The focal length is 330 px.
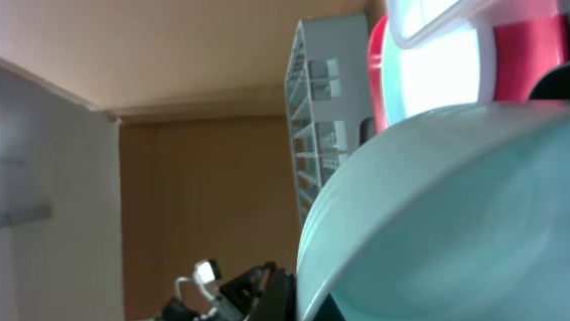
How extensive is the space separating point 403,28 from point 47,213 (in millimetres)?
3000

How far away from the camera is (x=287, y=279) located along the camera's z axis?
8.3cm

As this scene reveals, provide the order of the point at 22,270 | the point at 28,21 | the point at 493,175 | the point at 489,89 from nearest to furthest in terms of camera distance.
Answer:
the point at 493,175, the point at 489,89, the point at 28,21, the point at 22,270

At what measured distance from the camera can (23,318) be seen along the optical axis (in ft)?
7.867

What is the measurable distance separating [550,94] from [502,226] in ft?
0.253

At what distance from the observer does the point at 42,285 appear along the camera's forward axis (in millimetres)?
2434

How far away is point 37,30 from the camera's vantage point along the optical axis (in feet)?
2.110

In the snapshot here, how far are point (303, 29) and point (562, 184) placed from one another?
1.415 feet

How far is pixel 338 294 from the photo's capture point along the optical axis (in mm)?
135

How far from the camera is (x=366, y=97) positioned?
1.630 ft

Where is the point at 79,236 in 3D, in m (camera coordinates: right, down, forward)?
(-1.548, 0.577, 2.489)

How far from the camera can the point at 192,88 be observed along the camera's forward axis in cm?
104.5

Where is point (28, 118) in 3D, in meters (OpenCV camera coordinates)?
(-1.949, -0.322, 2.537)

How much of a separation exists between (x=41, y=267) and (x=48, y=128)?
104.0 centimetres

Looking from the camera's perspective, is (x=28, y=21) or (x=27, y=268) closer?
(x=28, y=21)

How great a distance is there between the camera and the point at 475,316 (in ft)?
0.449

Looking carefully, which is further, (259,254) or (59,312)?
(59,312)

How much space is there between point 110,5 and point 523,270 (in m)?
0.693

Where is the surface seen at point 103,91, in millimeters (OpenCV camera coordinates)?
(-537, -205, 982)

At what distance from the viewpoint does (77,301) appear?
244.5 centimetres

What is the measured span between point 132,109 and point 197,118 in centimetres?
22.8

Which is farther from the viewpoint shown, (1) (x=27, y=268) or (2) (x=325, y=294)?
(1) (x=27, y=268)

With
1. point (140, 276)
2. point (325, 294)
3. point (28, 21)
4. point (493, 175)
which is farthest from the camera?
point (140, 276)
